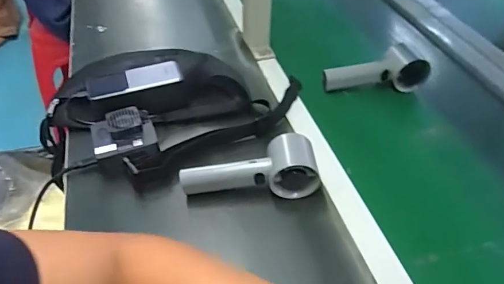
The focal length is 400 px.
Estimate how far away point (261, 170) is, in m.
0.444
